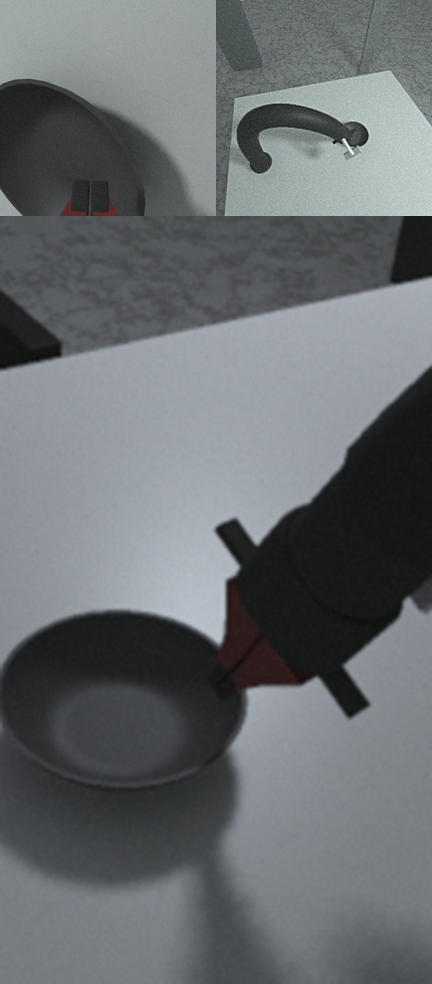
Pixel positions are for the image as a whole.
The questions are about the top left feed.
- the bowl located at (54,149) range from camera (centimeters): 17.5
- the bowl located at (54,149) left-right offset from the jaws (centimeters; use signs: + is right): -3.1
